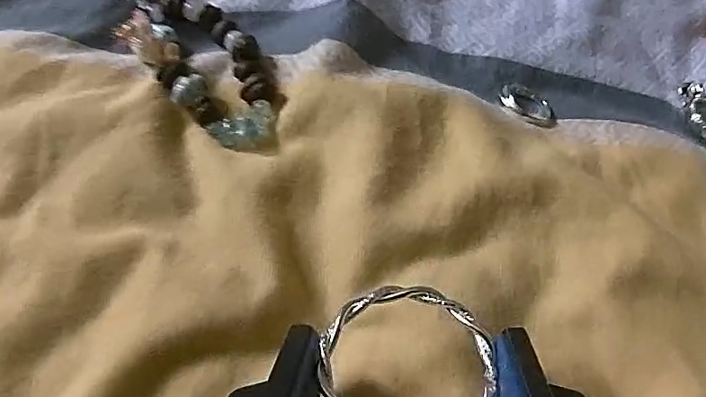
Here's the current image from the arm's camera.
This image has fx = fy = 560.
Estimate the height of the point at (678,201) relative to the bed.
0.0 centimeters

